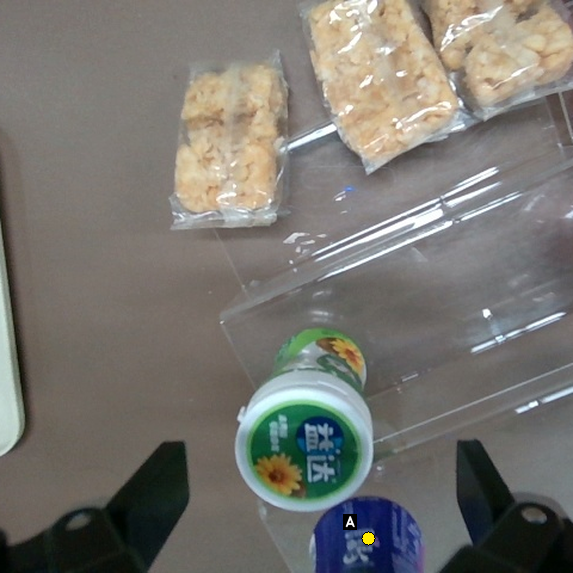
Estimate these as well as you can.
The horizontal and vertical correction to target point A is 1.5 cm to the right and 5.1 cm down.
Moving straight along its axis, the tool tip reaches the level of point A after 2.2 cm.
